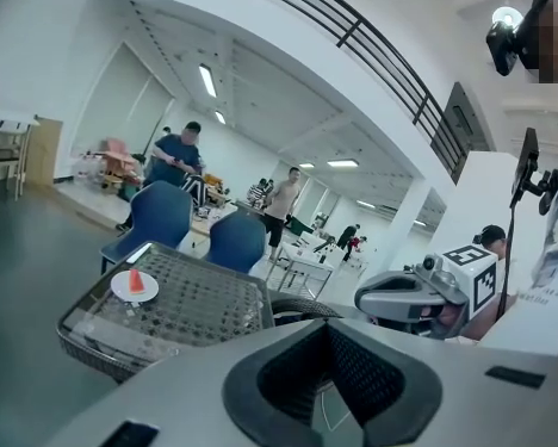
Please report the distance between the lens and pixel (336, 140).
About 3.50 metres
which is deeper pixel (407, 162) or pixel (256, 118)
Pixel (256, 118)
Which of pixel (454, 186) and pixel (229, 253) is at the front, depth-wise?
Pixel (229, 253)
Work out how far pixel (423, 182) is from the camera's viewpoint.
About 2.25 metres
Pixel (373, 110) is how far from pixel (423, 182)?
About 1.46 metres
From this vantage point, how far off is pixel (373, 110)?
About 1.78 metres
